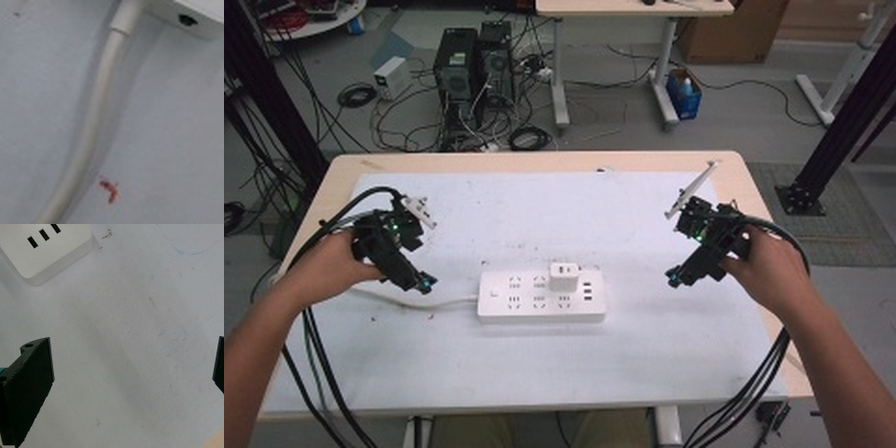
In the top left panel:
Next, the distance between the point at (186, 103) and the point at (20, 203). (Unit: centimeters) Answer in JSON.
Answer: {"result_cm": 9.0}
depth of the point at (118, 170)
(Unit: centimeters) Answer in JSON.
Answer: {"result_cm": 22.2}
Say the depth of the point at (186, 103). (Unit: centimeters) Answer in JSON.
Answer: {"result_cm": 22.6}
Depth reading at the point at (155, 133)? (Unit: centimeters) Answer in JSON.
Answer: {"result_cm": 22.4}
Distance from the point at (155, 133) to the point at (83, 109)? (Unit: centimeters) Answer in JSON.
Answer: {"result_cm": 3.5}
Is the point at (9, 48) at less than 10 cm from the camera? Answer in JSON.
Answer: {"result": false}
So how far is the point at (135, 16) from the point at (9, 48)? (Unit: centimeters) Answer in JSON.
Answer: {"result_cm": 6.0}
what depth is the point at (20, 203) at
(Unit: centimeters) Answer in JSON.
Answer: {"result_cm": 21.8}
